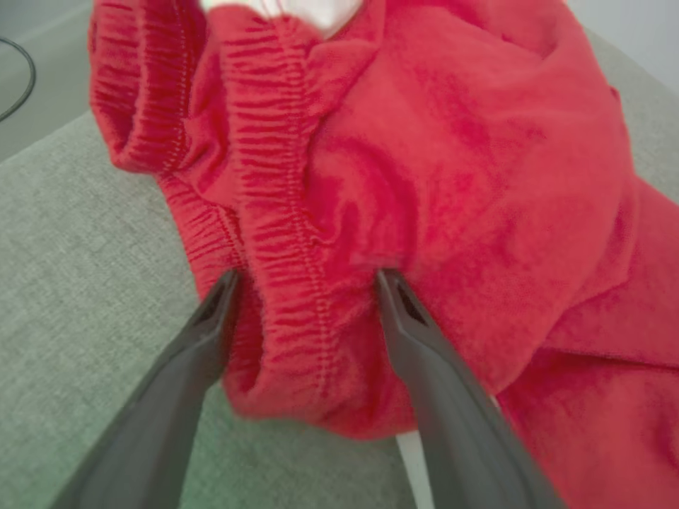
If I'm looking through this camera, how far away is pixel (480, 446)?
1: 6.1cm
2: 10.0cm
1
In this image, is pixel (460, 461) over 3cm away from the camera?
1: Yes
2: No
1
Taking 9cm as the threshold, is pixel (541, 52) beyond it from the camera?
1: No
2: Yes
2
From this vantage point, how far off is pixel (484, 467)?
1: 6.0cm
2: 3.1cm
1
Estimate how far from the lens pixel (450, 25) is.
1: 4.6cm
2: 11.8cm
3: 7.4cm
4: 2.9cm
2
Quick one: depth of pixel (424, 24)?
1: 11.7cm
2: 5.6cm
1
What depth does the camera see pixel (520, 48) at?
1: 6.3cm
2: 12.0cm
2
